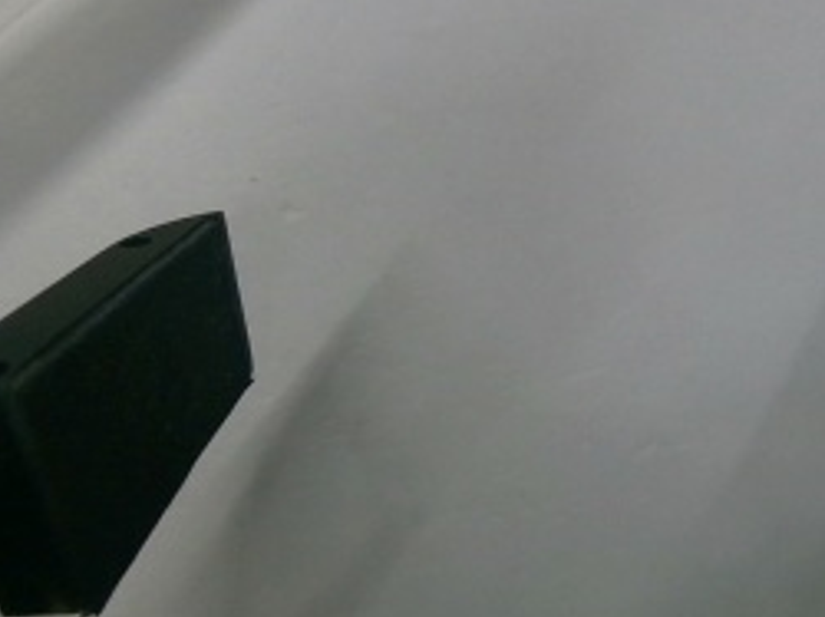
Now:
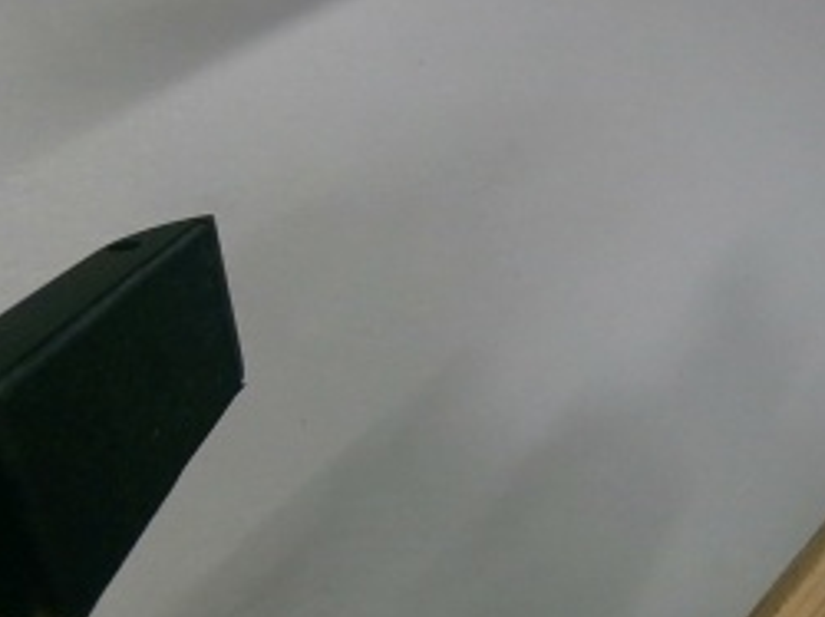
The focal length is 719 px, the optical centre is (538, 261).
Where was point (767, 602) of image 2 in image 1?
out of view
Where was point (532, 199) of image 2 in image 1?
[432, 378]
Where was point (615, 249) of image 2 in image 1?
[560, 440]
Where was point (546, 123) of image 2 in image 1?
[437, 243]
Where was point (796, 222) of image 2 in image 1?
out of view
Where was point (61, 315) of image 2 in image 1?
on the gripper
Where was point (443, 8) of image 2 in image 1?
[277, 83]
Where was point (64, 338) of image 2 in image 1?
on the gripper
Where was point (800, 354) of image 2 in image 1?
out of view
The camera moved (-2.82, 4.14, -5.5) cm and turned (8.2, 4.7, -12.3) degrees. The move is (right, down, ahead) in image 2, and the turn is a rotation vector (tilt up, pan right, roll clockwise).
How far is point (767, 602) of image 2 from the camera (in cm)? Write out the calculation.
Same point in image 1: out of view, so can't triangulate
Depth ≈ 11.9 cm
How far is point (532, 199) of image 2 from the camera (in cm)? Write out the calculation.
Same point in image 1: (432, 378)
Lens distortion: small
Without the rotation = (432, 378) rotated by (-8.2, -4.7, 12.3) degrees = (332, 456)
Shift in y = 456 - 199 = 257 px
Pixels from centre = 456 - 261 = 195 px
Depth = (focal length · move down - pixels from centre · move ahead) / shift = (719 · 4.14 - 195 · (-5.5)) / 257 = (2976.66 - (-1072.5)) / 257 = 4049.16 / 257 = 15.8 cm
